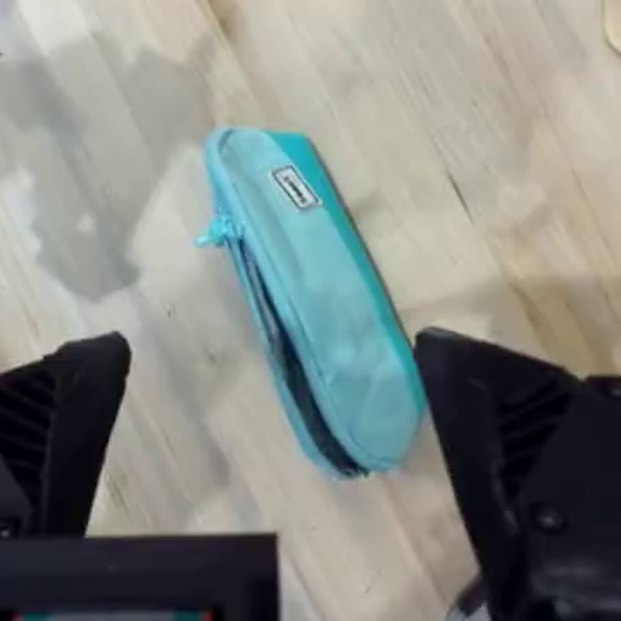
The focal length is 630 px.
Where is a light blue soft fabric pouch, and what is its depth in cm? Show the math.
Position in the image: (282, 225)
Opposite edges: (224, 130), (392, 464)
Size in pixels = sqrt((392 - 224)^2 + (464 - 130)^2) = 374 px
Physical size ≈ 23.2 cm
Distance from the camera = focal length * physical size / size in pixels = 630 * 23.2 / 374 = 39.1 cm
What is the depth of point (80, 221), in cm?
49.9
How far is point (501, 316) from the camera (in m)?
0.410
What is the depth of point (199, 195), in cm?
46.7
